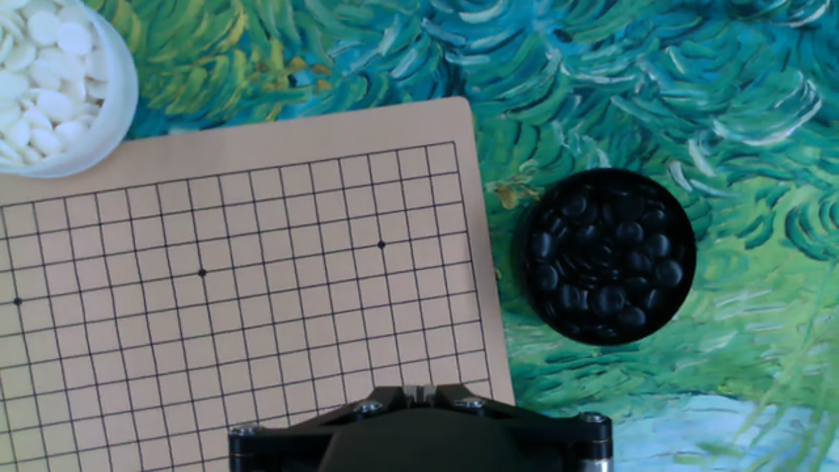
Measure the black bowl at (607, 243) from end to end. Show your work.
Actual size ≈ 13.2 cm
Edges: (517, 257), (695, 257)
Size in the image = 695 − 517 = 178 px
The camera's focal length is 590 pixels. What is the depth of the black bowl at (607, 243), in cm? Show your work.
Distance = focal length × actual size / size in the image = 590 × 13.2 / 178 = 43.8 cm
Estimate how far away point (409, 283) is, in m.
0.465
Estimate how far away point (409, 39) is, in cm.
46.0
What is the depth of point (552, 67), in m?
0.469
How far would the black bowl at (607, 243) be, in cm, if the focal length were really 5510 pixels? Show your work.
Distance = focal length × actual size / size in the image = 5510 × 13.2 / 178 = 408.6 cm
